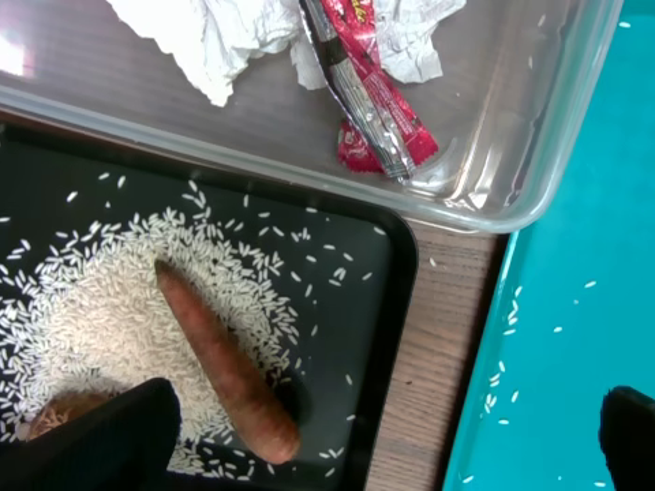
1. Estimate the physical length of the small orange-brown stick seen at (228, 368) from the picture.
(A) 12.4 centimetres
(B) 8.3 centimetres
(A) 12.4 centimetres
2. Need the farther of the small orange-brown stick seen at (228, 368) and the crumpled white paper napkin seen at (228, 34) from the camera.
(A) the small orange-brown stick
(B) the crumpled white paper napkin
(A) the small orange-brown stick
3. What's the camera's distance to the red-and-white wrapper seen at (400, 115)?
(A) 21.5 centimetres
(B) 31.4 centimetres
(A) 21.5 centimetres
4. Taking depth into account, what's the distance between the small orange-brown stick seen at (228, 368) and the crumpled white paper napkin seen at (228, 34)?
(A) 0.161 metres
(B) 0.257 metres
(A) 0.161 metres
